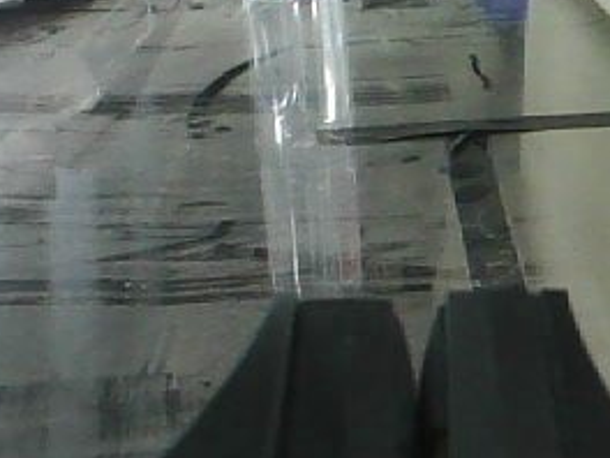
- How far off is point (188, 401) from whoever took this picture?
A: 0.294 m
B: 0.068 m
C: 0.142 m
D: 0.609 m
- A
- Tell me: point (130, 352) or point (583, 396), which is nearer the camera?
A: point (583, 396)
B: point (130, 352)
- A
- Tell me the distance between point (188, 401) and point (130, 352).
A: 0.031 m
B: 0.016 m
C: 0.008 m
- A
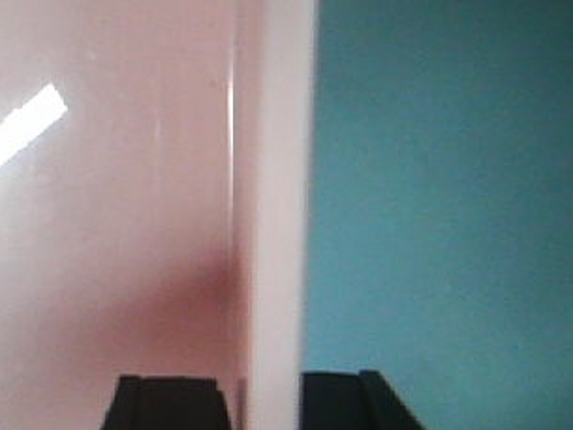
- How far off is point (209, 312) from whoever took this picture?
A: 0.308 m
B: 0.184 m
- B
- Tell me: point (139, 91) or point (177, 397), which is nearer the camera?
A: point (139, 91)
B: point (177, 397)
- B
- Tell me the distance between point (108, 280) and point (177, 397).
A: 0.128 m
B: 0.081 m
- B
